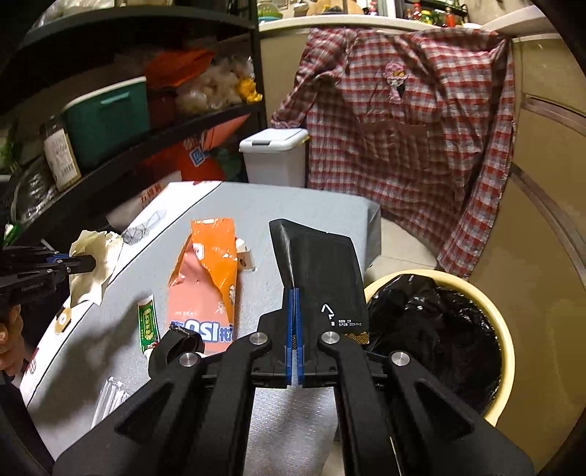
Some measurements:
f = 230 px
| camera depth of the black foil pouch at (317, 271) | 5.5 inches |
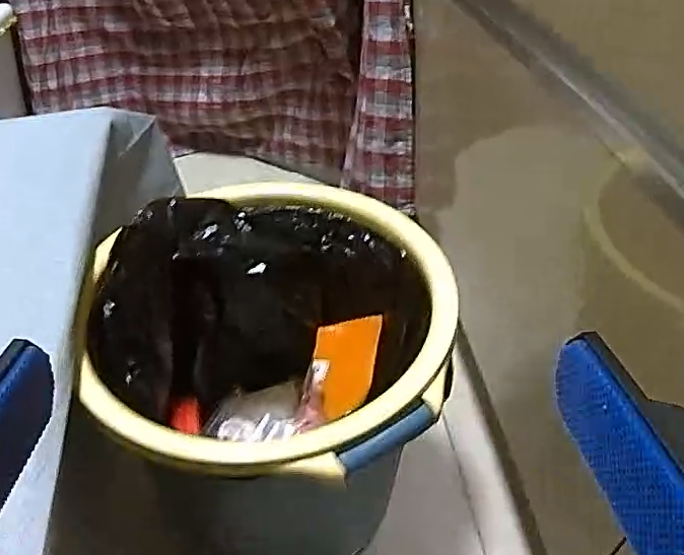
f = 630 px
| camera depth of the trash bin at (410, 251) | 18.6 inches |
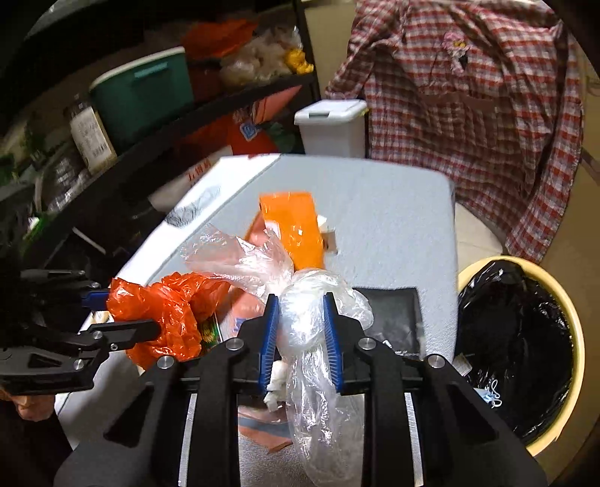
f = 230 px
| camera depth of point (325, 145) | 26.8 inches |
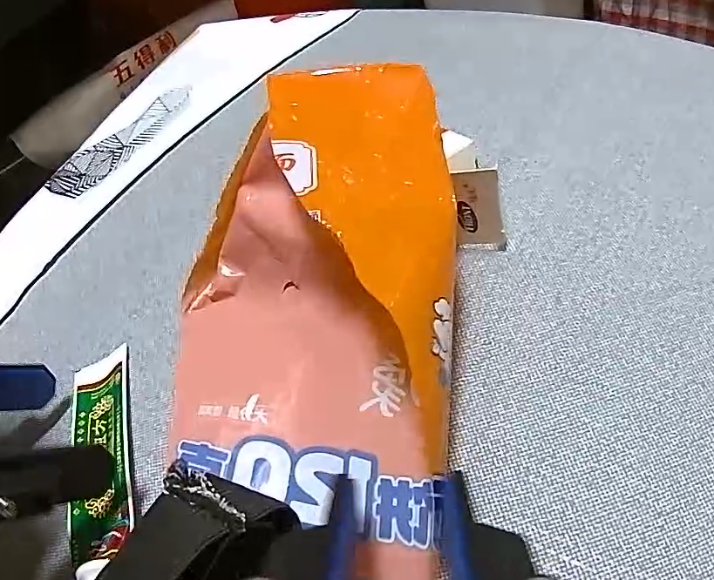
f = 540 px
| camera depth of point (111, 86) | 16.3 inches |
